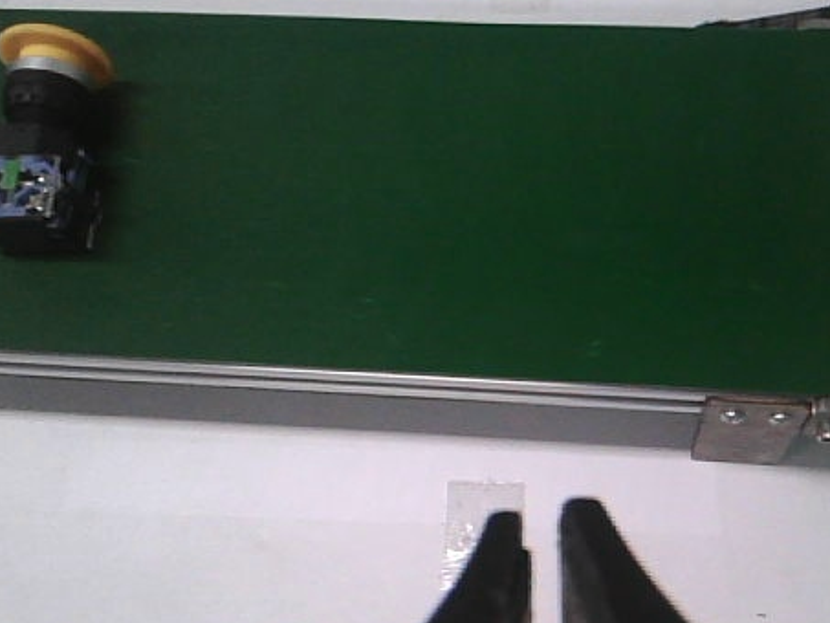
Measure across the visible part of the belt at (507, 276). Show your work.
Physical span ≈ 16.2 cm
Edge pixels: (499, 26), (513, 436)
Span in the image = sqrt((513 - 499)^2 + (436 - 26)^2) = 410 px
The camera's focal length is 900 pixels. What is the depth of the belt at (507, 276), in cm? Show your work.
Distance = focal length * physical span / span in the image = 900 * 16.2 / 410 = 35.6 cm
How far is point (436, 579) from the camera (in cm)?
34.4
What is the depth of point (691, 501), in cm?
34.9
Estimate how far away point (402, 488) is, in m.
0.36
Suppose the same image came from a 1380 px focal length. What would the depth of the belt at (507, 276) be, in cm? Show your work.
Distance = focal length * physical span / span in the image = 1380 * 16.2 / 410 = 54.5 cm
